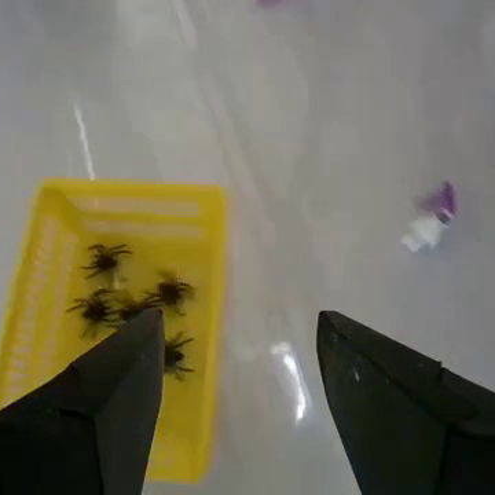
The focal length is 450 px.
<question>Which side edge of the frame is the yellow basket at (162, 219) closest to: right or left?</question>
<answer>left</answer>
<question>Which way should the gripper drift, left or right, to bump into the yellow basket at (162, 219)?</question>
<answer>left</answer>
